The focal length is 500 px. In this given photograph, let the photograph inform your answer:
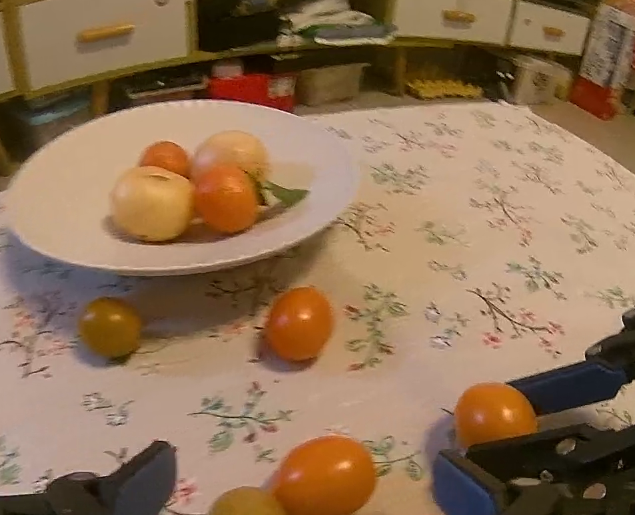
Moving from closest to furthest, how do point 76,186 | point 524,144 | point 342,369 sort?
point 342,369 → point 76,186 → point 524,144

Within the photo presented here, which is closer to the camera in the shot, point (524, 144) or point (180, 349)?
point (180, 349)

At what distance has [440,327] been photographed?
24.3cm

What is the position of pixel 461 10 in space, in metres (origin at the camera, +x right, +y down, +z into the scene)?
(0.419, -0.744, 1.299)

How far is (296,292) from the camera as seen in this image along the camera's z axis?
0.229 metres

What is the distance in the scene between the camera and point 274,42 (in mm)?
1106

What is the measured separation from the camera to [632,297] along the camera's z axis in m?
0.280

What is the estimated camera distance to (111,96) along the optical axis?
1.069 metres

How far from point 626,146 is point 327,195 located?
1.715m

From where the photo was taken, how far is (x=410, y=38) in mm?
1283

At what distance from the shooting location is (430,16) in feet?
4.152

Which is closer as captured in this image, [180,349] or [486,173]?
[180,349]

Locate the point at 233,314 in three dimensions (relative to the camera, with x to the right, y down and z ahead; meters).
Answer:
(-0.043, 0.029, 0.249)

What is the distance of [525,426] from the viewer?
16.6 centimetres

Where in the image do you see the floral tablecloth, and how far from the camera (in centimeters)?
(519, 230), 32.6 centimeters

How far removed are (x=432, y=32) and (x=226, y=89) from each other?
61.8cm

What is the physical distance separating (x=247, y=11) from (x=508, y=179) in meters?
0.866

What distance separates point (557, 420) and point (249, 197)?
0.634 ft
